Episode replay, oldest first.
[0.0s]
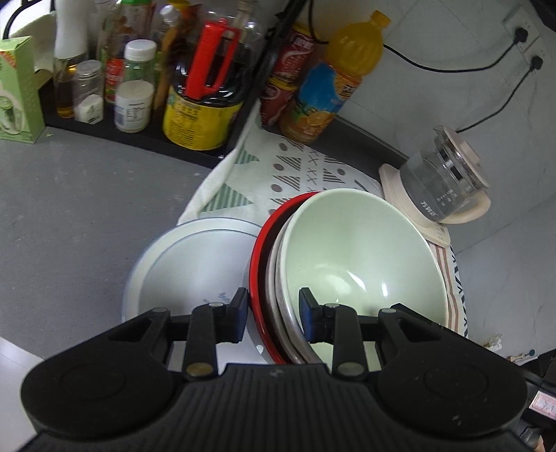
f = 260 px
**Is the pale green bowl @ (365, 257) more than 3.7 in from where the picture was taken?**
yes

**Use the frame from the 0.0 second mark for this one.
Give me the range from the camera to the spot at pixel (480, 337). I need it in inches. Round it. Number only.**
31

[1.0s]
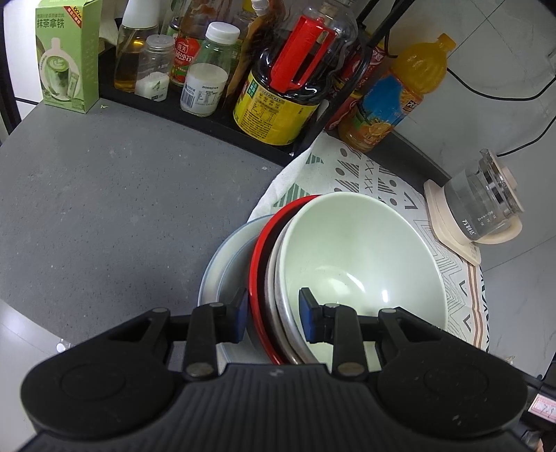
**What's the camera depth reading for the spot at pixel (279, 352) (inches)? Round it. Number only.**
5

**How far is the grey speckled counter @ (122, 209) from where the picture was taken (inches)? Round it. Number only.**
9

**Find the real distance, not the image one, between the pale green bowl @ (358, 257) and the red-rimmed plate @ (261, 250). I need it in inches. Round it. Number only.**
4

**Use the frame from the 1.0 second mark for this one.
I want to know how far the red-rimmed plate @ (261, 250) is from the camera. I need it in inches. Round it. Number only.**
6

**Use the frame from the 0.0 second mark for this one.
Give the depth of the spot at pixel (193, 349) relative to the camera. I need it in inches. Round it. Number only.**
3

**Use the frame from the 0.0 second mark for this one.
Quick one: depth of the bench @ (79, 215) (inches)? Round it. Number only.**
10

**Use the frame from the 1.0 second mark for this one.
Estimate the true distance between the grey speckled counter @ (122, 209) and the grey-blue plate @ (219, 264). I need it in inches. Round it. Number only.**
5

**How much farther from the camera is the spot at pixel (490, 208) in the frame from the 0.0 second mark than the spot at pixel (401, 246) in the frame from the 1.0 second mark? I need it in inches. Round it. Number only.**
20

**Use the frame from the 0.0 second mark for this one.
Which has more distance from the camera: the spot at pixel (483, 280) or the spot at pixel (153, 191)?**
spot at pixel (483, 280)

